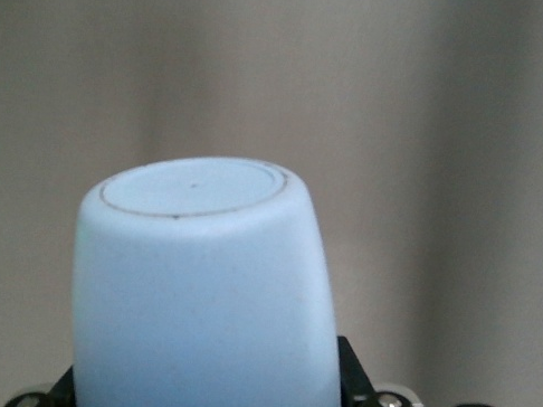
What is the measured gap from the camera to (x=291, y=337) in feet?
0.40

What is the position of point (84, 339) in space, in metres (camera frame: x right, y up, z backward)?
(-0.054, -0.039, -0.121)

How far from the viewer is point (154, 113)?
48.8 centimetres

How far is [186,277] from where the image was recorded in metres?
0.11

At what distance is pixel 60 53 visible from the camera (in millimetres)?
482

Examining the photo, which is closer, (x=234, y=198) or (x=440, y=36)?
(x=234, y=198)

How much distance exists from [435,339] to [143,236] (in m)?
0.48

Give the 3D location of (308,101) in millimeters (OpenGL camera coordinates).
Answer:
(41, 114, -488)

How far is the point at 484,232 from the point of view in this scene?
1.639 feet

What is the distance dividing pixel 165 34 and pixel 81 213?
414 mm

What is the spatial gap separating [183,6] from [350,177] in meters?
0.27

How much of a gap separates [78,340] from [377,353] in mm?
446

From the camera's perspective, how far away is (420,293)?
0.50m

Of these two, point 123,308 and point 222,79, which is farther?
point 222,79

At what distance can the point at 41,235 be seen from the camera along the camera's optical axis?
0.50m

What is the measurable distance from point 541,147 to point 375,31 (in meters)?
0.22

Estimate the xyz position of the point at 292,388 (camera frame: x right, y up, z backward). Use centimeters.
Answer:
(0.6, -5.2, -12.2)

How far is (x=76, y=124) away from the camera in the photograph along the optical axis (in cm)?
48.9

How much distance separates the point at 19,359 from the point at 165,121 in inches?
13.57

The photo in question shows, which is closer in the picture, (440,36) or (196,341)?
(196,341)

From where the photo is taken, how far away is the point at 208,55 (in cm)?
48.4
